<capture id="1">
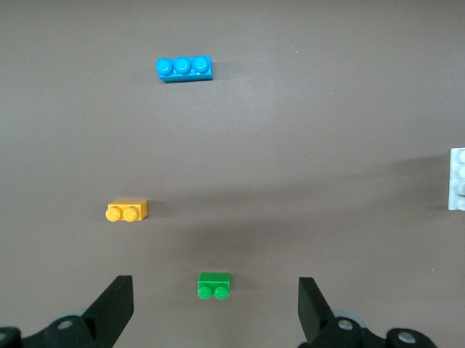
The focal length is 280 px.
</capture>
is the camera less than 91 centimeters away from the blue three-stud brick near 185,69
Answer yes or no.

Yes.

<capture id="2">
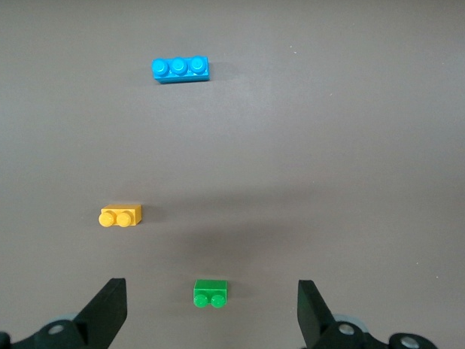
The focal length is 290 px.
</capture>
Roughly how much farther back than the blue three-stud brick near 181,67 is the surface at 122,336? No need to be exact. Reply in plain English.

12 centimeters, approximately.

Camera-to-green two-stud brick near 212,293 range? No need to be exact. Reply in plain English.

Approximately 55 centimeters.

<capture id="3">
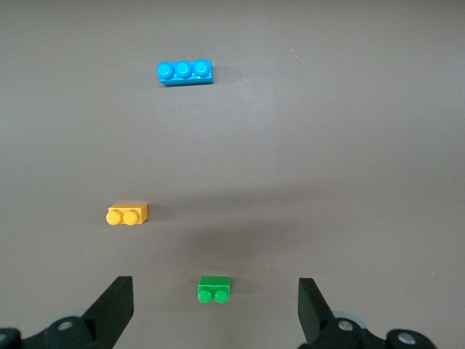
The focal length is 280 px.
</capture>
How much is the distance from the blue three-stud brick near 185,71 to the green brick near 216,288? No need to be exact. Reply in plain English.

approx 41 centimeters

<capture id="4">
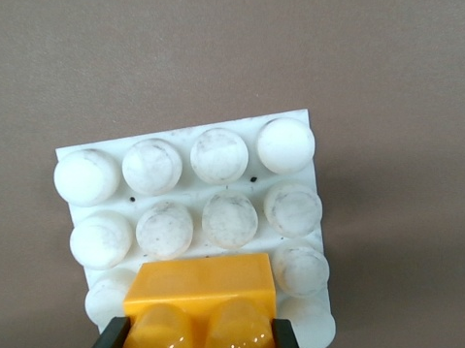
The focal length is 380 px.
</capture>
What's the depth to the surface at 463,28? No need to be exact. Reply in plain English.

Approximately 20 centimeters.

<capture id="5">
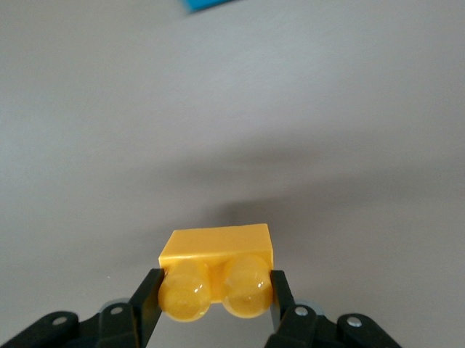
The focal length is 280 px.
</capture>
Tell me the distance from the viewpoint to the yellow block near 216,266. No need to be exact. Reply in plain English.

Approximately 15 centimeters.

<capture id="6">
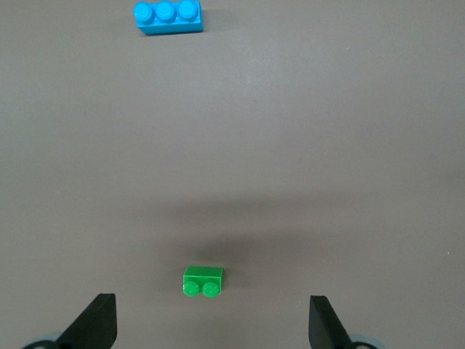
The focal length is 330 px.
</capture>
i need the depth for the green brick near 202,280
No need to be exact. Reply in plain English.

Approximately 54 centimeters.

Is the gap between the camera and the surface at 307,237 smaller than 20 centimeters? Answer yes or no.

No.

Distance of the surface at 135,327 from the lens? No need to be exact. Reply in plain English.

It's 60 centimeters away.

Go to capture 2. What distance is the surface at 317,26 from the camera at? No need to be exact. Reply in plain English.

I'd estimate 53 centimeters.

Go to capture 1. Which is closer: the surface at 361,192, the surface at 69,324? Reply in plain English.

the surface at 69,324

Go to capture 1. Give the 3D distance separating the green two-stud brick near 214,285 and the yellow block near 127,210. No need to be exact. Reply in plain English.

Somewhere around 22 centimeters.

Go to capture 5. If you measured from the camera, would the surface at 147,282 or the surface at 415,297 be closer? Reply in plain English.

The surface at 147,282 is nearer the lens.

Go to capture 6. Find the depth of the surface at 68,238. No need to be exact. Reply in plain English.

58 centimeters from the camera.

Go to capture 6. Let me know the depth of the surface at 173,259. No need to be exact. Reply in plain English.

Roughly 58 centimeters from the viewpoint.

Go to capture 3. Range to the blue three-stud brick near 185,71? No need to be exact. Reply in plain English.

Approximately 49 centimeters.

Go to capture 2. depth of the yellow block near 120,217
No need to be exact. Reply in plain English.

It's 52 centimeters away.

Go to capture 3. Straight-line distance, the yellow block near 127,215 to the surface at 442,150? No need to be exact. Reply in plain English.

63 centimeters or so.

